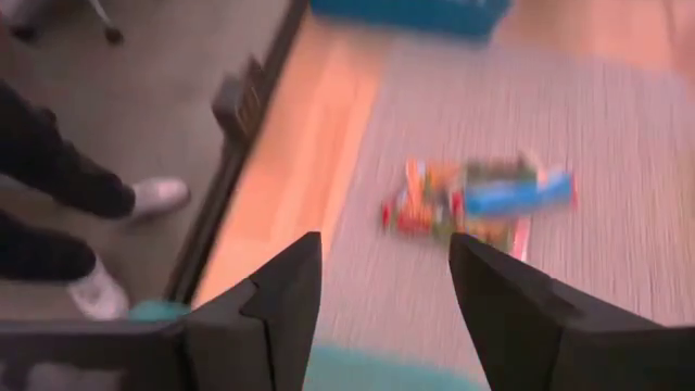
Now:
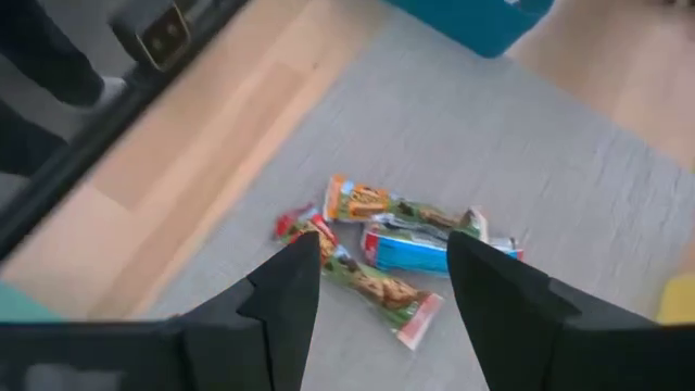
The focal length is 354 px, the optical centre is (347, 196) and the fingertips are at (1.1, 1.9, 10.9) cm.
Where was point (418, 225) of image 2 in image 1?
[487, 175]
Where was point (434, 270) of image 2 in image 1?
[515, 205]
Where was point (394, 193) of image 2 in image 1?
[457, 159]
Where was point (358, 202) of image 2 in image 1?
[434, 173]
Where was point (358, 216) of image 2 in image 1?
[439, 183]
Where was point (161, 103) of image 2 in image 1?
[253, 161]
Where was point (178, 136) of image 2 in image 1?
[277, 178]
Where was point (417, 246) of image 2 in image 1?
[495, 192]
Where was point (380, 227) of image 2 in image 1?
[460, 185]
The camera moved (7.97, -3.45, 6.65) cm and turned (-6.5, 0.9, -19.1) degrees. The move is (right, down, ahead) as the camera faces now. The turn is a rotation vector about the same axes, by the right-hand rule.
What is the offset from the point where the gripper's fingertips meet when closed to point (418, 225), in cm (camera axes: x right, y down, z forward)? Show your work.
In image 1: (487, 175)
Lens distortion: small
Corrected for the turn = (487, 175) rotated by (6.5, -0.9, 19.1) degrees = (487, 182)
Shift in x = 487 - 418 = 69 px
Pixels from centre = 487 - 347 = 140 px
Depth = (focal length × move right - pixels from centre × move ahead) / shift = (354 × 7.97 - 140 × 6.65) / 69 = (2821.38 - 931) / 69 = 1890.38 / 69 = 27.4 cm
Right of the camera = (x - centre x) × depth / focal length = (418 - 347) × 27.4 / 354 = 5.5 cm
Down from the camera = (y - centre y) × depth / focal length = (225 - 196) × 27.4 / 354 = 2.2 cm
From the fingertips = (right, down, depth) - fingertips = (5.5, 2.2, 27.4) - (1.1, 1.9, 10.9) = (4.4, 0.3, 16.5) cm
If I closed now, would that point be between the fingertips? no
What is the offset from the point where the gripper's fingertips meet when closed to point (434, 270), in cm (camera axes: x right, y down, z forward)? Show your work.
In image 1: (515, 205)
Lens distortion: small
Corrected for the turn = (515, 205) rotated by (6.5, -0.9, 19.1) degrees = (502, 219)
Shift in x = 502 - 434 = 68 px
Pixels from centre = 502 - 347 = 155 px
Depth = (focal length × move right - pixels from centre × move ahead) / shift = (354 × 7.97 - 155 × 6.65) / 68 = (2821.38 - 1030.75) / 68 = 1790.63 / 68 = 26.3 cm
Right of the camera = (x - centre x) × depth / focal length = (434 - 347) × 26.3 / 354 = 6.5 cm
Down from the camera = (y - centre y) × depth / focal length = (270 - 196) × 26.3 / 354 = 5.5 cm
From the fingertips = (right, down, depth) - fingertips = (6.5, 5.5, 26.3) - (1.1, 1.9, 10.9) = (5.4, 3.6, 15.4) cm
If I closed now, would that point be between the fingertips? no
